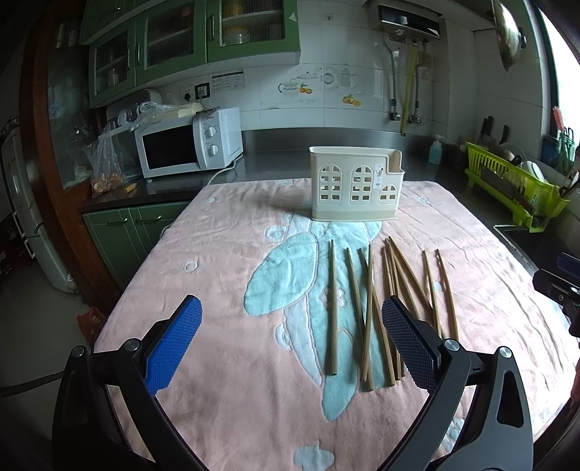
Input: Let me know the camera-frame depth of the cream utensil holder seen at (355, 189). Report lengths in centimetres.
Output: The cream utensil holder seen at (355, 189) sits about 42.7 cm away.
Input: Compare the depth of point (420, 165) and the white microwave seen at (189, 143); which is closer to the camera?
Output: Closer: the white microwave seen at (189, 143)
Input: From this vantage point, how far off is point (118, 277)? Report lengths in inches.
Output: Looks like 38.6 in.
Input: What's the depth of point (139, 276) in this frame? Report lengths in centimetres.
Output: Looks like 32.9 cm.
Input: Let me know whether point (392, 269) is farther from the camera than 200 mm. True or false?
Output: true
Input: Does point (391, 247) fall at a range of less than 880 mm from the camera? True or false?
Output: true
